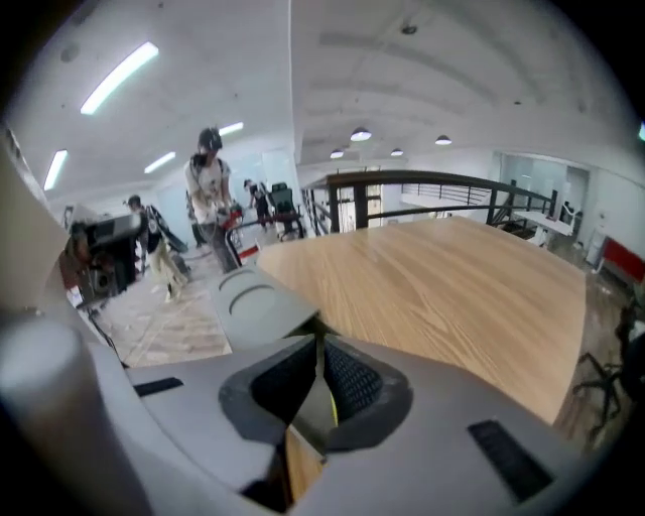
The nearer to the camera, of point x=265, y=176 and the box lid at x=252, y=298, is the box lid at x=252, y=298.
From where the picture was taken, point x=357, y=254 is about 0.5 meters away.
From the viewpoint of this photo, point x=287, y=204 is 3.2 meters away.
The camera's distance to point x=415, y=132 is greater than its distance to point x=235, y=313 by 4.1 meters.
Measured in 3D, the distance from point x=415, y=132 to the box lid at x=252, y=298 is 7.5 meters.
